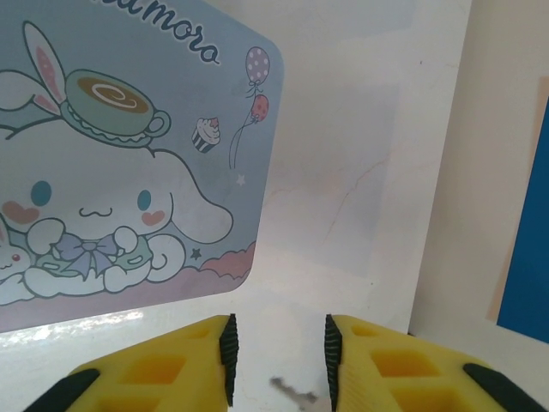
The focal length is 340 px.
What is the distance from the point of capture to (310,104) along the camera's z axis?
0.309 m

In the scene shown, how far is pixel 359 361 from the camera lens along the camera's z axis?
6.5 centimetres

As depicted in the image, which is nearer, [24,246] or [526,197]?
[24,246]

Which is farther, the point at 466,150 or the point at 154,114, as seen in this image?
the point at 466,150

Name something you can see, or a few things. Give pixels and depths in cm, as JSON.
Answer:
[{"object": "key", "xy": [292, 393], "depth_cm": 37.4}, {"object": "table", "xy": [360, 215], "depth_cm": 41.3}, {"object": "tin box", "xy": [129, 172], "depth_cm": 12.7}]

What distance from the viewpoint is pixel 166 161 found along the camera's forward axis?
0.449 ft

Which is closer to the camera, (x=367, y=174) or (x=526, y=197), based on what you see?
(x=367, y=174)

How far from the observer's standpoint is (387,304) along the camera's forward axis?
0.528 m

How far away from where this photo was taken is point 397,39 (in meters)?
0.405

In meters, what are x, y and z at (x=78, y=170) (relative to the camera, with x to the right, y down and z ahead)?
(-0.067, -0.011, 0.114)

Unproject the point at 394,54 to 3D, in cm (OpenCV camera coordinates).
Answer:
(14.3, -18.1, 40.4)

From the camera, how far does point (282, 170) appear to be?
0.298 m

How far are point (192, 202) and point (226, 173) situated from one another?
2.2 centimetres

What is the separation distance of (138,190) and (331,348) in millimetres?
92

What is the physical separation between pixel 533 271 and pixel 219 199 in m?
0.589

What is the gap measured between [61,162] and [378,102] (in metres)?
0.363

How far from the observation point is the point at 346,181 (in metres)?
0.379

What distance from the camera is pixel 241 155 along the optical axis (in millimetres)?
164
